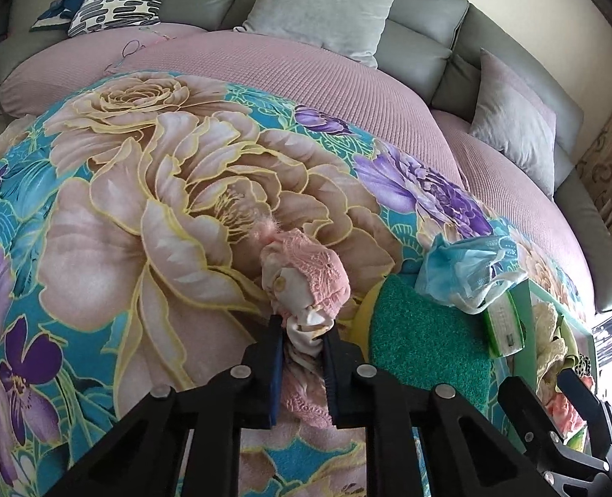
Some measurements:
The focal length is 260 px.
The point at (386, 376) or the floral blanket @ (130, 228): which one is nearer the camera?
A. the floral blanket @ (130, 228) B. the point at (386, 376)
B
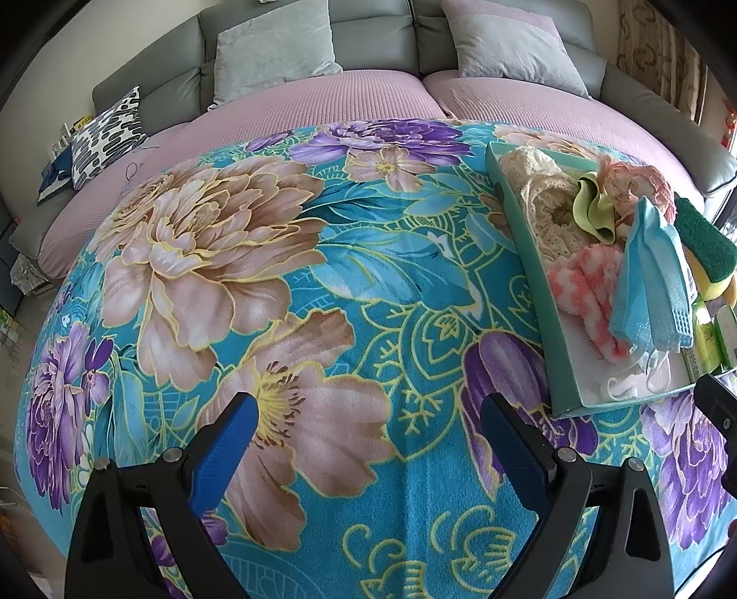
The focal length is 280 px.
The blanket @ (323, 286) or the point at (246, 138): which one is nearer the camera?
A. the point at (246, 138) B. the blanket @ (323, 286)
B
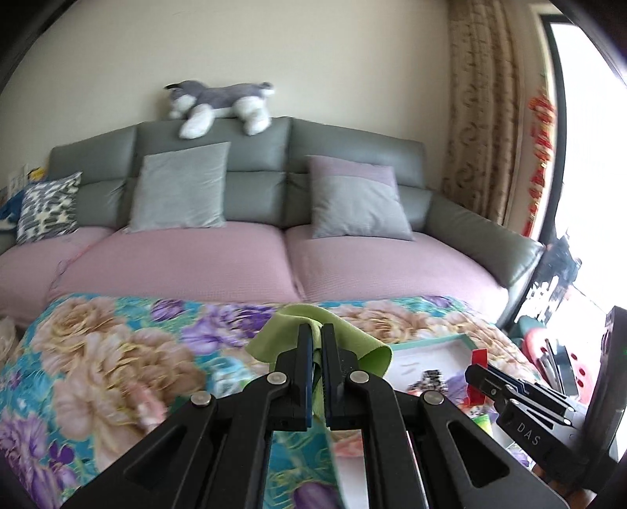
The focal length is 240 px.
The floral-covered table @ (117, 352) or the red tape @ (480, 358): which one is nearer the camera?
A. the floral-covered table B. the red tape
B
